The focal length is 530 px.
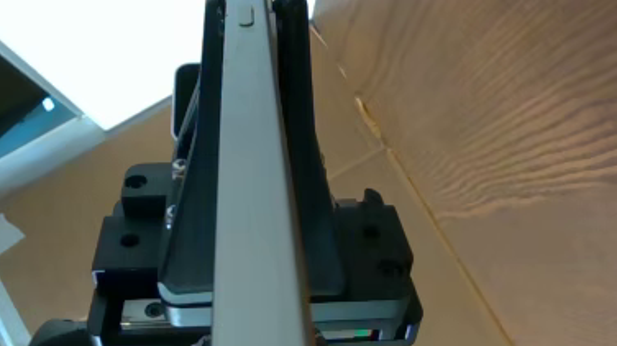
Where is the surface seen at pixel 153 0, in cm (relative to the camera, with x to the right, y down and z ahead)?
(-15.9, -17.6, 53.1)

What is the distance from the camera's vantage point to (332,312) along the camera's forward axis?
148mm

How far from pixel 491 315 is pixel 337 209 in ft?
2.151

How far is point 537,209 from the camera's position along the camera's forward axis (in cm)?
51.2

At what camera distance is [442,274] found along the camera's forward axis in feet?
2.533

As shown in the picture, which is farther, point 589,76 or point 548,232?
point 548,232

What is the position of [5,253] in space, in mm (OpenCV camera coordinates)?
(-429, 114, 706)

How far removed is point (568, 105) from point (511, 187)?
0.488 feet

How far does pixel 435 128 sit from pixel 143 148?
397mm

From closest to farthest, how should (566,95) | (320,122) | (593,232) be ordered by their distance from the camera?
(566,95) < (593,232) < (320,122)

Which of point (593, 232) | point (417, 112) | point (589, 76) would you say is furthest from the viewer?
point (417, 112)

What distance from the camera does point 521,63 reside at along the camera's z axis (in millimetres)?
423

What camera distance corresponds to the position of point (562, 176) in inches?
17.80

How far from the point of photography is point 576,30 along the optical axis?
0.357 meters

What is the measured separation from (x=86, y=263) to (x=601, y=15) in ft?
2.137

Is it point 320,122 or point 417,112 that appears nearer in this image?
point 417,112

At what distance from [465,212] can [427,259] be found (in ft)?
0.440

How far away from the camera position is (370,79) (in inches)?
28.45

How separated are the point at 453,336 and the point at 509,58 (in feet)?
1.502

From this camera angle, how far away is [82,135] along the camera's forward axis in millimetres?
737

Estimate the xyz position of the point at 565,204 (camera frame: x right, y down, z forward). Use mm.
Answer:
(211, 26, 469)

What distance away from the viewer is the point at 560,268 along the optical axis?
53.3 centimetres

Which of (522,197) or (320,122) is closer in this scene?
(522,197)
